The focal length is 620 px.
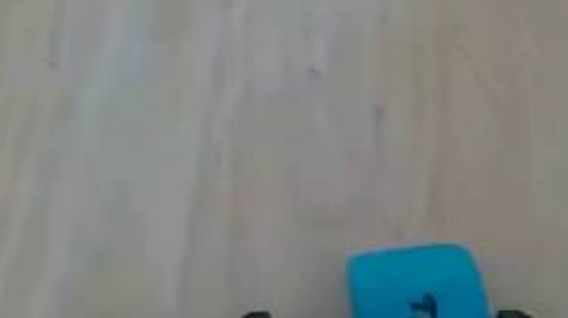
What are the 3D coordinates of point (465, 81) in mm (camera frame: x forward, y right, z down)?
(123, 36, -15)

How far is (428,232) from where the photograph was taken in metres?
0.113

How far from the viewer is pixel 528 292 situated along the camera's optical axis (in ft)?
0.354

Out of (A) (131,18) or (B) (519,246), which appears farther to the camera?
(A) (131,18)

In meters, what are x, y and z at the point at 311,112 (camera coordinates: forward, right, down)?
(0.123, 0.006, -0.009)

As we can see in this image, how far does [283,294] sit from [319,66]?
46 mm

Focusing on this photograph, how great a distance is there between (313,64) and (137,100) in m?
0.036

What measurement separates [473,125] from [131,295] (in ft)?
0.236

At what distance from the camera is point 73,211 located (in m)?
0.119

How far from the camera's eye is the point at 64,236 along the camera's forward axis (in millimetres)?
118

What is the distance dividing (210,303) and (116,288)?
18 mm

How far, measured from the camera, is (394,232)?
11.4cm

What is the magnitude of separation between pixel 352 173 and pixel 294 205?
0.013 meters

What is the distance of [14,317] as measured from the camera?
0.373 feet

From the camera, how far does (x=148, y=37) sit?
0.429 feet

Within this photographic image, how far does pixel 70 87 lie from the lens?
0.420 feet

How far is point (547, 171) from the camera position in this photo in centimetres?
11.5

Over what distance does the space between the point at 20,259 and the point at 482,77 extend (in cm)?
9.5

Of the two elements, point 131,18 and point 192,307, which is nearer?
point 192,307

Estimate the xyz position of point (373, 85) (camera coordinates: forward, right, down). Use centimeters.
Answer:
(12.4, 1.8, -1.4)
